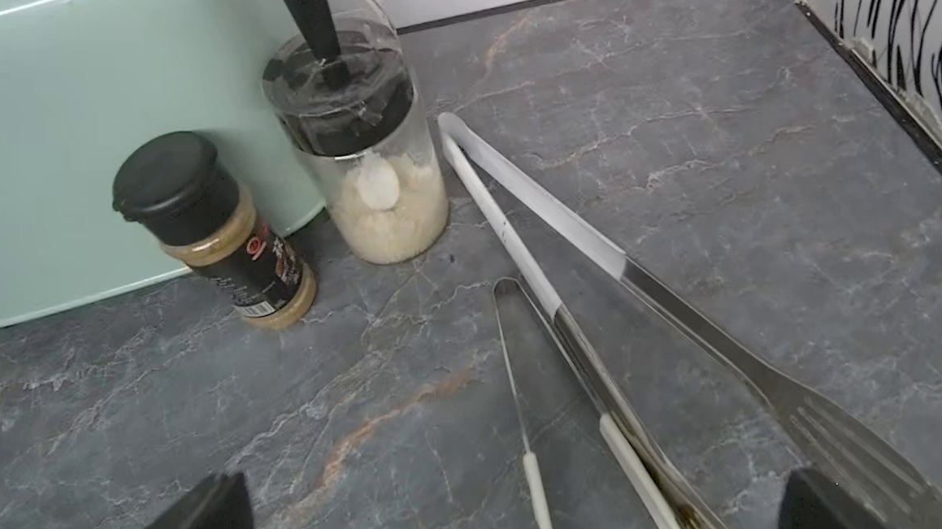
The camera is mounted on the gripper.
[request] How long is it, the spice jar seen at (175, 188)?
[reply] approx. 0.106 m
